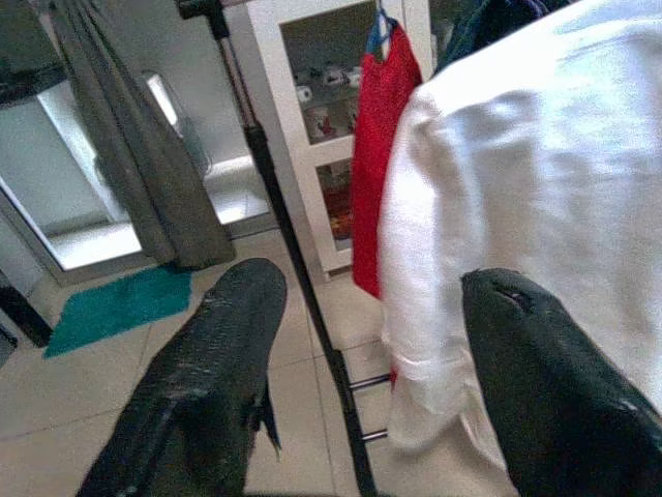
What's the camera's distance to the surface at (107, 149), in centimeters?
roughly 123.7 cm

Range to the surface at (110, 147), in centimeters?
roughly 123.1 cm

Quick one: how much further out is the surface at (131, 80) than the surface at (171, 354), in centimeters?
roughly 110.4 cm

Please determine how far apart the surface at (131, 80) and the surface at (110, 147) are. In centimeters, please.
roughly 20.5 cm

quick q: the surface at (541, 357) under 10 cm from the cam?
yes

